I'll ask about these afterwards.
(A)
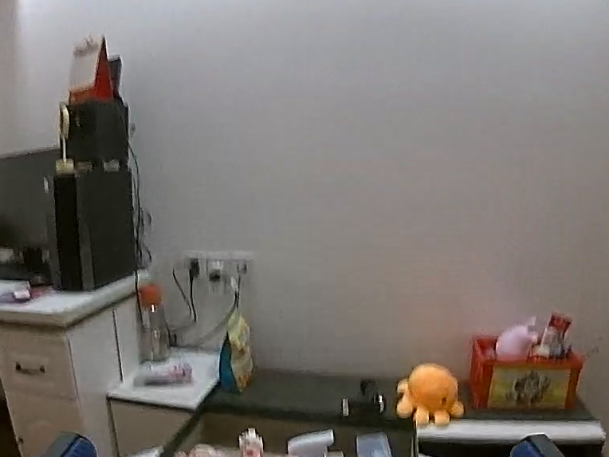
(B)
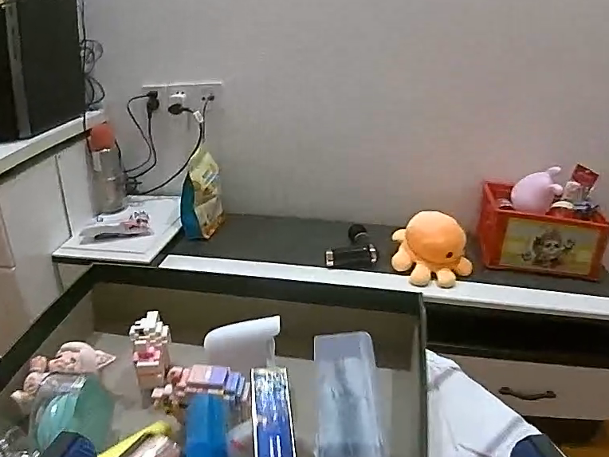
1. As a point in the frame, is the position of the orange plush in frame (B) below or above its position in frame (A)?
above
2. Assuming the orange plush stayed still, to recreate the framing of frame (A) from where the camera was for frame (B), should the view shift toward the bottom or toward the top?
toward the top
